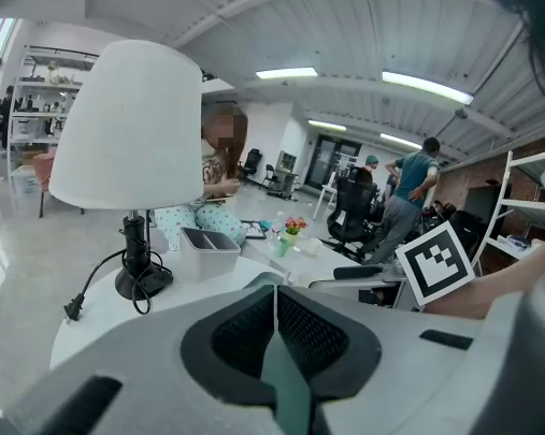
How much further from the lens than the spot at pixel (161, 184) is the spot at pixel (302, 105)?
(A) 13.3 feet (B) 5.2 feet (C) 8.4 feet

(A) 13.3 feet

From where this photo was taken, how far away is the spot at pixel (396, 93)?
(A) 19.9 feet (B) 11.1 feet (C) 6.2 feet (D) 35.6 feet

(C) 6.2 feet

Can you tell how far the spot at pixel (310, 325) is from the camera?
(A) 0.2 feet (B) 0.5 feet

(A) 0.2 feet

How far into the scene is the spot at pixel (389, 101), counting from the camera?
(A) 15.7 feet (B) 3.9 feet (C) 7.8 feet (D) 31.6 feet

(C) 7.8 feet

